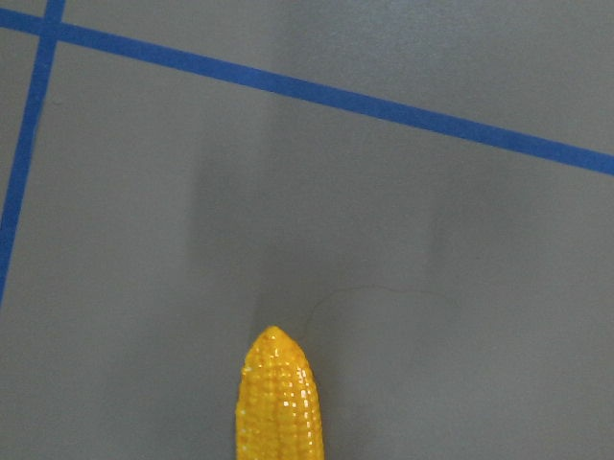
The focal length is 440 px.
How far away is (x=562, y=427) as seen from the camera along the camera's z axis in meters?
0.241

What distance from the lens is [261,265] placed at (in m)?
0.242

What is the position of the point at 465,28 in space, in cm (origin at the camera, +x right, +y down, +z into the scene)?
(8.3, -10.5, 23.1)

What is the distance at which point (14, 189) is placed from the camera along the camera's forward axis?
24.3cm

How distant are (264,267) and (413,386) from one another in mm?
105

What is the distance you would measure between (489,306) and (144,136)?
0.208 m

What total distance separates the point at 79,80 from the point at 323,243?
0.159m

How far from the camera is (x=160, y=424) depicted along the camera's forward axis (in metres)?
0.249

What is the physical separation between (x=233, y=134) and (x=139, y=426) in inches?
6.77

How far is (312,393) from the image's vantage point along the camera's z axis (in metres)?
0.217

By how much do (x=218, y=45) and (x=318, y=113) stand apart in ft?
0.211

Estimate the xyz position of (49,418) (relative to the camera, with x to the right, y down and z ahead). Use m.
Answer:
(-0.147, 0.108, 0.250)

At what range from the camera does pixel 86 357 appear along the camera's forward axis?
0.813ft

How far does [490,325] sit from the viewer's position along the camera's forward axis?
9.43 inches

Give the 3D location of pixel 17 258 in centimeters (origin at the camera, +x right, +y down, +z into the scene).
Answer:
(-16.1, 1.7, 24.5)

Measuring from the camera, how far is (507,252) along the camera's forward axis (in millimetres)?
237

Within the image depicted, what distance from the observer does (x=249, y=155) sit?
0.782ft

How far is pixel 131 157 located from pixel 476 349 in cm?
21.4
